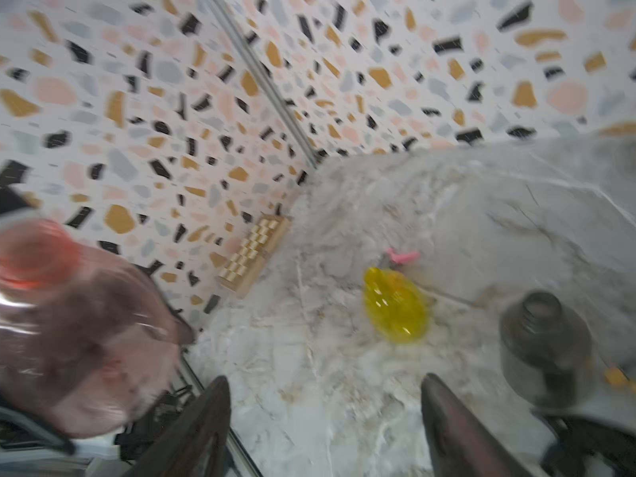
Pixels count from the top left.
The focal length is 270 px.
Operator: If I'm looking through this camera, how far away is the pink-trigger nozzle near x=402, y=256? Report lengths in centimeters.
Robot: 50 cm, roughly.
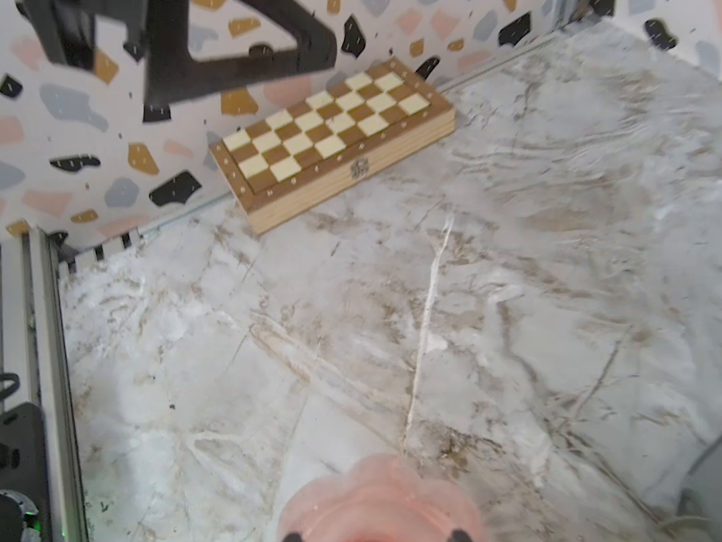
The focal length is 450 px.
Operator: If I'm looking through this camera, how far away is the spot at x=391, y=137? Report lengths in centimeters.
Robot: 47 cm, roughly.
